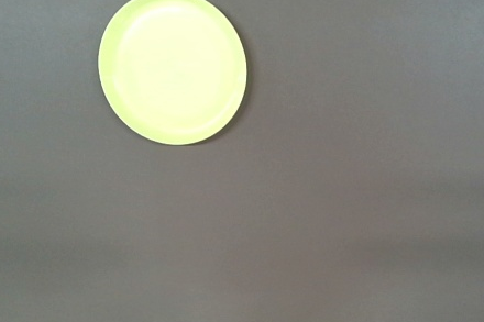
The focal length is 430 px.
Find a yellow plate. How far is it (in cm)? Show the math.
Pixel: (171, 52)
Endpoints: (99, 67), (245, 67)
Span in pixels = 245 − 99 = 146 px
Physical span ≈ 18.4 cm
Distance = focal length × physical span ÷ span in pixels = 430 × 18.4 ÷ 146 = 54.2 cm
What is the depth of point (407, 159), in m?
0.579
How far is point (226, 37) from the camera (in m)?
0.529
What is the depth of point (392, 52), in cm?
53.9
